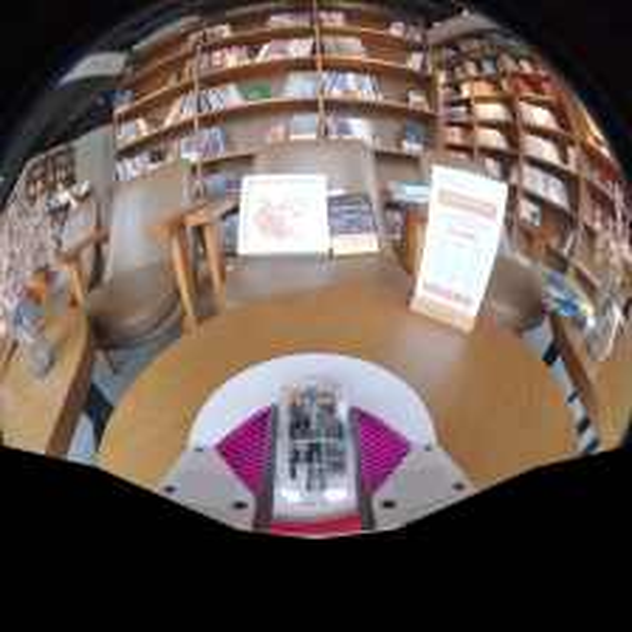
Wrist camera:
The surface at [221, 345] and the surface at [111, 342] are 51.2 centimeters apart.
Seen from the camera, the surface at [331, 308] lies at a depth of 37.5 centimeters.
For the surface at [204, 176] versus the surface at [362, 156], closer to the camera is the surface at [362, 156].
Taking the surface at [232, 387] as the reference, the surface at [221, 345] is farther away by 5.9 centimeters.
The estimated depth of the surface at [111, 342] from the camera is 52.1 centimeters.
